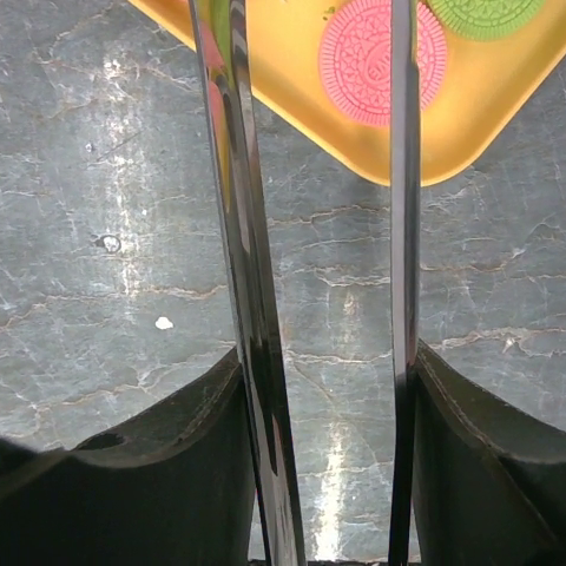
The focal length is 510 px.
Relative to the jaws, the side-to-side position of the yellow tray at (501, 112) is 62 millimetres to the right.
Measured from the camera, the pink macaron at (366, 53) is 175 millimetres away.
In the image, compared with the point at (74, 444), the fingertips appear higher.
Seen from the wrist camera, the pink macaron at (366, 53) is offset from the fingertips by 12 millimetres to the right.
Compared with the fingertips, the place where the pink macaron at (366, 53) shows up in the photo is higher.
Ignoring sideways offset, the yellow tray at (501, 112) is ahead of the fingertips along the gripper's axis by 82 millimetres.
